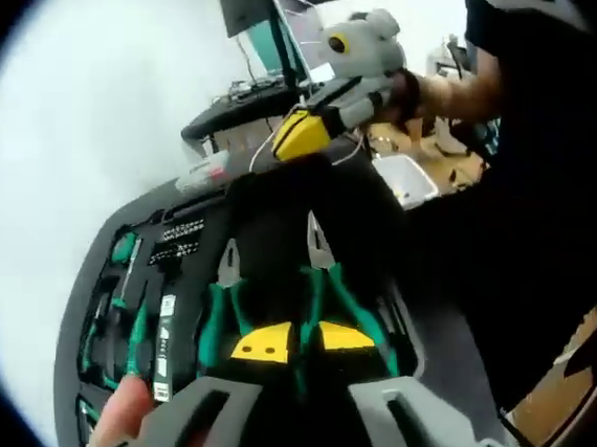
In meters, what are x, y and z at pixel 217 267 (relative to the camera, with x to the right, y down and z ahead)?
(-0.076, 0.041, 0.195)

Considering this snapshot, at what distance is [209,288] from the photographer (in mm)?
178

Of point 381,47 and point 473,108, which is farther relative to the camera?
point 473,108

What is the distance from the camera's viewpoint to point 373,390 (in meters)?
0.050

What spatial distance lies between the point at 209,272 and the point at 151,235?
153mm

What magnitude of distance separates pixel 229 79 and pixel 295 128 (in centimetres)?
181.7

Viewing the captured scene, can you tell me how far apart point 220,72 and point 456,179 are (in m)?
1.987

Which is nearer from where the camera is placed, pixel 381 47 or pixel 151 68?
pixel 381 47

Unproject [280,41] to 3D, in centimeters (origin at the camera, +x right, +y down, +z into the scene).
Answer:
(-7.9, -67.2, 61.4)

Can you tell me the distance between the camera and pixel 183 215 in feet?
0.915

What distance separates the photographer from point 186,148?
41.65 inches

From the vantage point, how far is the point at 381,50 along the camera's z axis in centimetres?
15.9

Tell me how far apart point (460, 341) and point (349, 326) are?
0.076m

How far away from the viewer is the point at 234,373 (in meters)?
0.063

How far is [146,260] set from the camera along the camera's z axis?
0.761 feet

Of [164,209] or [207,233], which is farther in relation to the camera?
[164,209]

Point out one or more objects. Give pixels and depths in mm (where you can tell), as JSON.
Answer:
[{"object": "white bin", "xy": [407, 178], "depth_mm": 1231}, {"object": "laptop", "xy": [286, 23]}, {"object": "open black toolbox", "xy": [102, 280]}]

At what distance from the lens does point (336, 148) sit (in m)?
0.348
